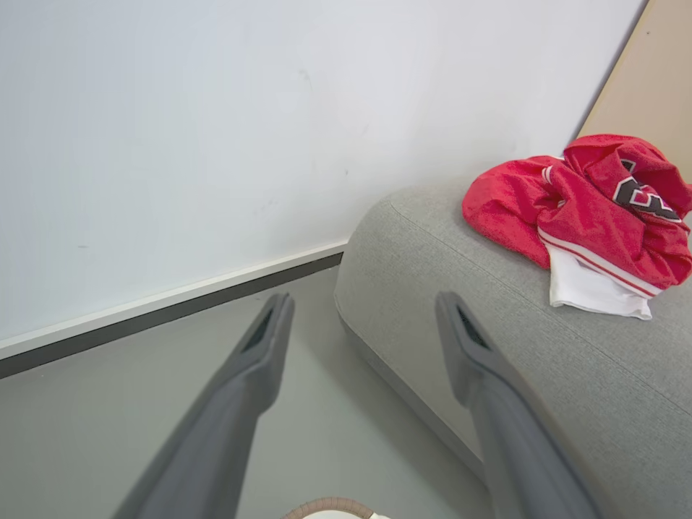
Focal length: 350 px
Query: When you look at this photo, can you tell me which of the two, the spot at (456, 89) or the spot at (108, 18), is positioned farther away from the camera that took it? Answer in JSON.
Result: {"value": "spot at (456, 89)"}
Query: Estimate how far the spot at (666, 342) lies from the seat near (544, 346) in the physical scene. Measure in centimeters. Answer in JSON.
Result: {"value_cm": 12.0}
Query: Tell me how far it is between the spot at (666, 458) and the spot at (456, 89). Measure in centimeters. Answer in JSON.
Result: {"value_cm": 79.7}
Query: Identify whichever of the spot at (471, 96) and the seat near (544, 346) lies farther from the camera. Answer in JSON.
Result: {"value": "spot at (471, 96)"}
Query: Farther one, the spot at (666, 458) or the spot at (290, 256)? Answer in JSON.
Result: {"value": "spot at (290, 256)"}
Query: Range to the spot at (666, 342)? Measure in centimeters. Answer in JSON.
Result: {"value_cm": 33.9}
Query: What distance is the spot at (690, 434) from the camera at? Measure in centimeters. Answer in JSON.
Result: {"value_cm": 29.5}
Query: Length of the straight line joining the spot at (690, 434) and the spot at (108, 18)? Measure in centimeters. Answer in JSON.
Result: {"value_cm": 73.0}
